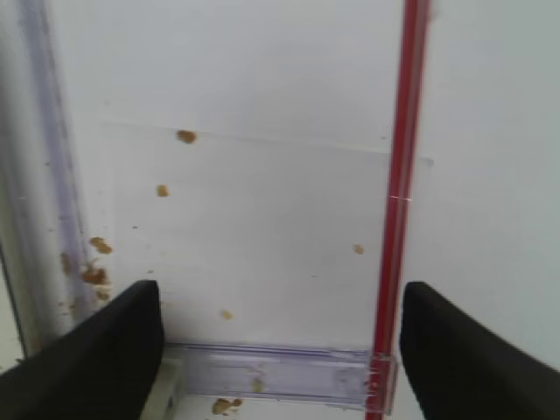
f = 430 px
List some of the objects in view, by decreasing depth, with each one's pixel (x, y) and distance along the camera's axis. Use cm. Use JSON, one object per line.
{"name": "brown crumb", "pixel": [221, 405], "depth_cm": 25.9}
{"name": "brown crumb", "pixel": [101, 295], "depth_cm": 23.5}
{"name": "brown crumb", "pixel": [92, 276], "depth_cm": 23.1}
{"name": "brown crumb", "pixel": [65, 260], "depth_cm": 22.8}
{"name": "brown crumb", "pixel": [99, 243], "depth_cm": 22.5}
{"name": "brown crumb", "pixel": [163, 191], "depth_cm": 21.4}
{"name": "clear plastic tray", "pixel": [241, 170], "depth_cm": 20.8}
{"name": "brown crumb", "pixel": [189, 137], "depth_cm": 20.4}

